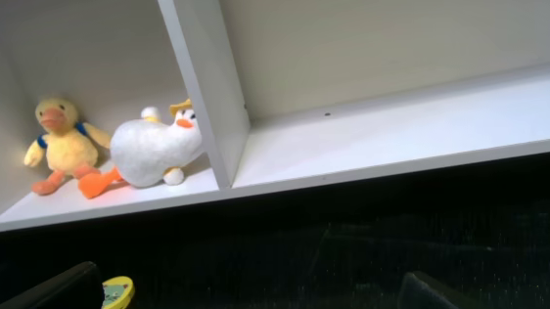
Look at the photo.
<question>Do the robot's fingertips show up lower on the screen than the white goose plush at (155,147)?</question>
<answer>yes</answer>
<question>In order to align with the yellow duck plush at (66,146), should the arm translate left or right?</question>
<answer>left</answer>
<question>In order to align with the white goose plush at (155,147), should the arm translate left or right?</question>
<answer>left</answer>
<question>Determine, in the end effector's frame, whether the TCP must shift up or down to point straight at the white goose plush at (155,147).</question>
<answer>down</answer>
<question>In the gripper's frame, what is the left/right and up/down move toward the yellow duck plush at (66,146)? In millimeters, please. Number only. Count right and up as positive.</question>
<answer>[-265, -101]</answer>
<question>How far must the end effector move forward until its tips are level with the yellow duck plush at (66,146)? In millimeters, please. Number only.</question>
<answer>325</answer>
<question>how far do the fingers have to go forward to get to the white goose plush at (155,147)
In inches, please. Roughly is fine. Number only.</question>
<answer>9</answer>
